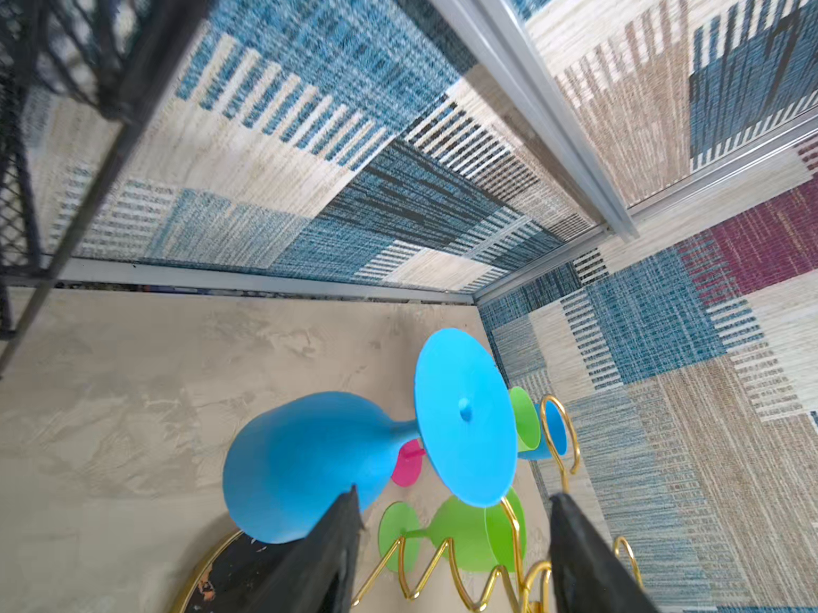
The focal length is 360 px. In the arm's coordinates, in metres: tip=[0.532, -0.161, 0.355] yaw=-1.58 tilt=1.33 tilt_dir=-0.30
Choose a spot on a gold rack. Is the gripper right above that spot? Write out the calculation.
Gold rack: at (529, 610)
Where the gripper would land: (100, 605)
Offset right in the picture ≈ 0.122 m
Offset up in the picture ≈ -0.011 m
Picture right, in the arm's axes = (cos(yaw), sin(yaw)) = (cos(-1.58), sin(-1.58)) = (-0.009, -1.000)
Picture up, in the arm's axes = (-sin(yaw), cos(yaw)) = (1.000, -0.009)
Move = offset right · picture right + offset up · picture up = 0.122 · (-0.009, -1.000) + (-0.011) · (1.000, -0.009) = (-0.012, -0.122) m
New position = tip + move = (0.532, -0.161) + (-0.012, -0.122) = (0.520, -0.283) m
Length of the move = √((-0.012)² + (-0.122)²) = 0.123 m
Lined up (within 0.02 m)? 0.123 ≥ 0.02, so no
